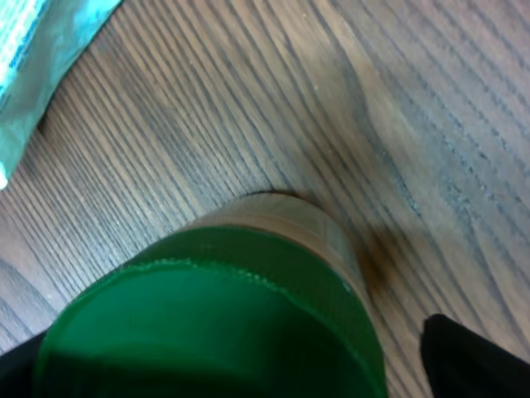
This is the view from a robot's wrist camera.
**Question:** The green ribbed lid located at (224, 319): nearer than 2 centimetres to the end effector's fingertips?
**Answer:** no

